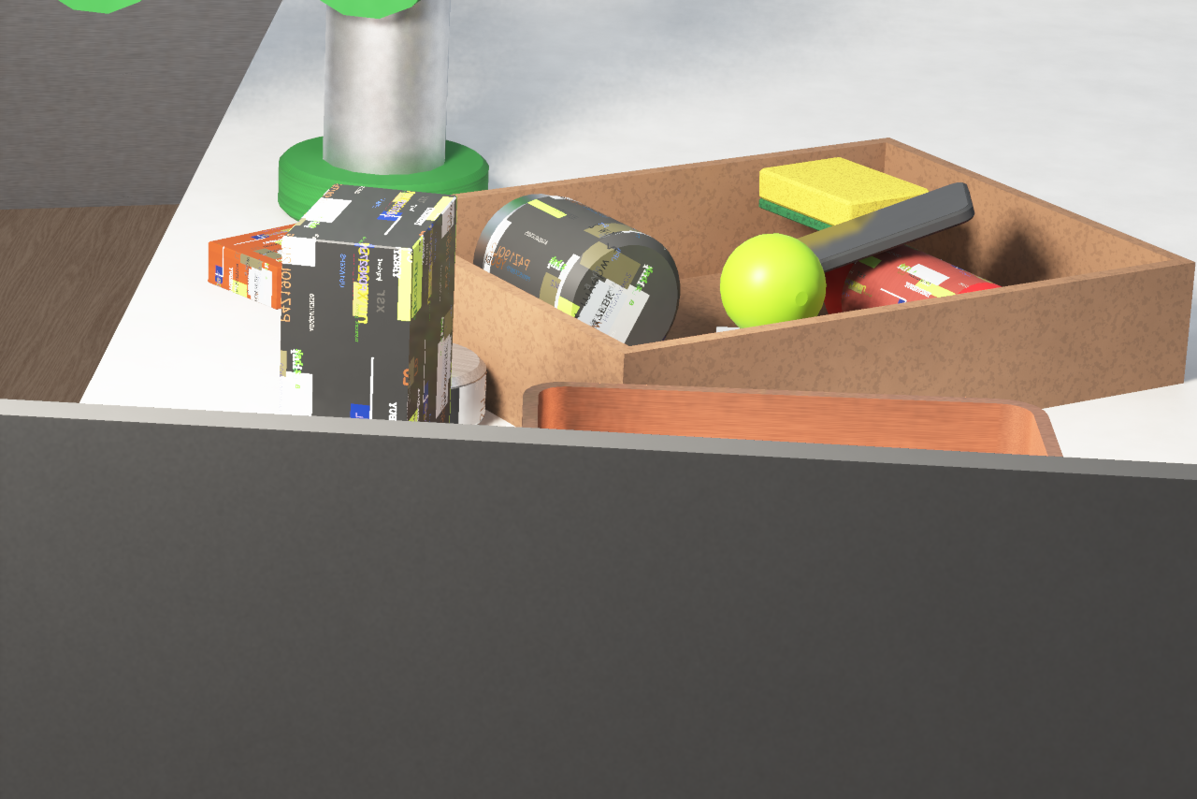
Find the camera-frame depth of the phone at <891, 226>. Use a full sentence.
The distance from the camera to the phone at <891, 226> is 226 centimetres.
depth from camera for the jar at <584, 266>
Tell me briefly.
The depth of the jar at <584, 266> is 219 centimetres.
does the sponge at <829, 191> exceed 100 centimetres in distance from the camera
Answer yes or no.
Yes
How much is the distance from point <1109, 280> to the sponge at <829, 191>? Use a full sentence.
The segment joining point <1109, 280> and the sponge at <829, 191> has a length of 21 centimetres.
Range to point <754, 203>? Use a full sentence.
Relative to the camera, point <754, 203> sits at a depth of 243 centimetres.
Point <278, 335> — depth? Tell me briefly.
Point <278, 335> lies at roughly 228 centimetres from the camera.
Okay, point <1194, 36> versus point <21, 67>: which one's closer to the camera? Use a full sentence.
Comparing how far point <1194, 36> and point <21, 67> are from the camera, the nearer is point <1194, 36>.
